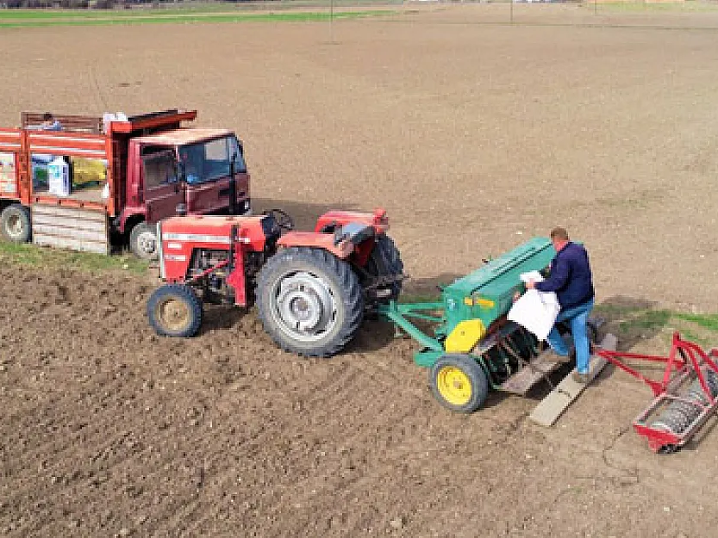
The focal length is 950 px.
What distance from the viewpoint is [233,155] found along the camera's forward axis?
47.0ft

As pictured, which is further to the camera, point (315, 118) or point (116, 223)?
point (315, 118)

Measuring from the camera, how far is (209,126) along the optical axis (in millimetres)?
26128

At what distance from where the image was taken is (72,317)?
39.0 ft

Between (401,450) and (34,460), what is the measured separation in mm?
3229

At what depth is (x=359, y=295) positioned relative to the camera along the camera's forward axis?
32.8 ft

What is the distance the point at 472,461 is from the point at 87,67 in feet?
112

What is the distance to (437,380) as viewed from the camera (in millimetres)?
9284

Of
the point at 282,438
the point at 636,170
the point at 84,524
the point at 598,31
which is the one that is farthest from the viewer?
the point at 598,31

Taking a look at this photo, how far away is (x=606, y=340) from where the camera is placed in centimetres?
1051

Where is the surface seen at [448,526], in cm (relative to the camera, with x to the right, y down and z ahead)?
(70, 202, 742)

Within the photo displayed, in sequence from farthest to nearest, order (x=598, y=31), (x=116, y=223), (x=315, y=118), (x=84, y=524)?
(x=598, y=31)
(x=315, y=118)
(x=116, y=223)
(x=84, y=524)

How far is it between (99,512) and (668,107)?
26.5 meters

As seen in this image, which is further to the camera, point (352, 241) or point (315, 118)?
point (315, 118)

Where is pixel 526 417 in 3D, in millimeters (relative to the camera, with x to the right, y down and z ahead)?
(1614, 1430, 9120)

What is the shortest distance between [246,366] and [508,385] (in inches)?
117

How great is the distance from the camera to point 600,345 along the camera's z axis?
10.5m

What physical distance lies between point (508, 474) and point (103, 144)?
8.65 meters

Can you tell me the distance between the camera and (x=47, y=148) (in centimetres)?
1482

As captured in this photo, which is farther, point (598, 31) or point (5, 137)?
point (598, 31)

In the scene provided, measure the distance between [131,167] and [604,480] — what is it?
8.58 metres

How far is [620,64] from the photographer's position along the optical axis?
41.9 metres

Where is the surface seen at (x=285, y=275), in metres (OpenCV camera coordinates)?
(-0.78, 0.06, 10.17)
